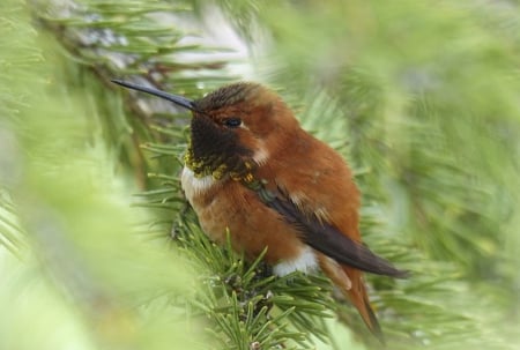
Input: From this photo, how wide is the hummingbird? [inches] Round it.
Output: approx. 1 inch
Input: In this picture, how far from the camera is the hummingbird? [inches] Round it.
Output: approx. 10 inches
Input: What's the physical length of the hummingbird? [inches] Round it.
Output: approx. 3 inches
